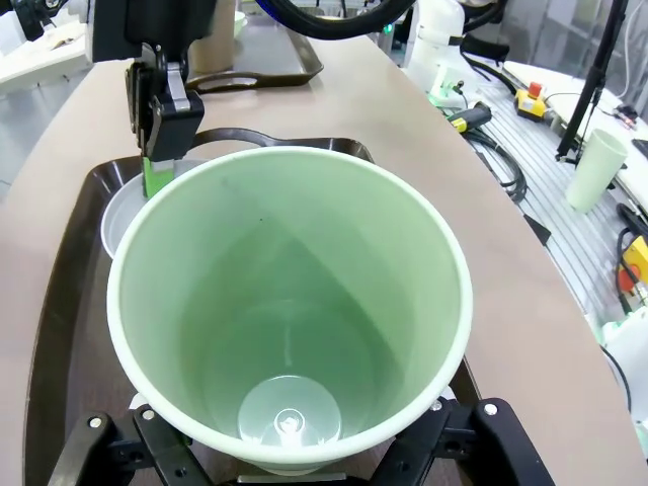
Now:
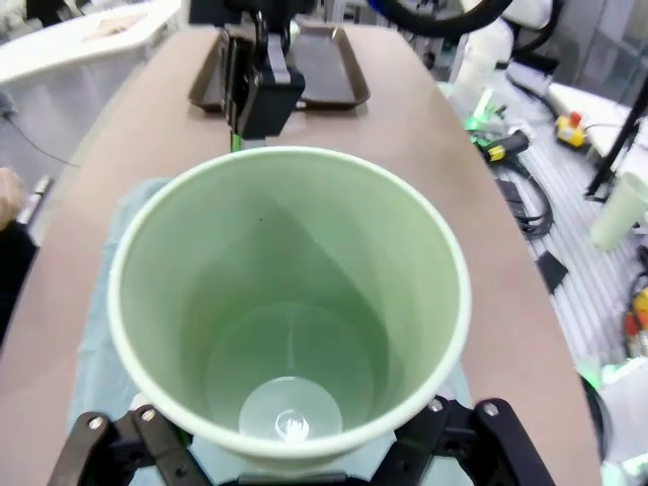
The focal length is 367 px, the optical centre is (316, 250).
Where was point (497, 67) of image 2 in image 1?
[451, 43]
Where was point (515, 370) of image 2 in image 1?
[524, 324]
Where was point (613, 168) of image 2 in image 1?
[579, 133]
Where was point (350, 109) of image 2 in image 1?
[303, 84]
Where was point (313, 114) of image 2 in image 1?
[264, 91]
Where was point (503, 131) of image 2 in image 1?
[463, 106]
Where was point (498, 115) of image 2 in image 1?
[456, 91]
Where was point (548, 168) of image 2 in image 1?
[513, 138]
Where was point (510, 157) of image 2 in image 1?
[473, 129]
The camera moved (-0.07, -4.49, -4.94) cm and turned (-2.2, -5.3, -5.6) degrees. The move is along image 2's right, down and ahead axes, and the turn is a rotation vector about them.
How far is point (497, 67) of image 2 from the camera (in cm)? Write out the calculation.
Match in image 1: (451, 43)
Lens distortion: too large to triangulate
Depth by eye ≈ 72.5 cm
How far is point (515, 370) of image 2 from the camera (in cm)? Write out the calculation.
Match in image 1: (524, 324)
Lens distortion: too large to triangulate
Depth by eye ≈ 30.0 cm
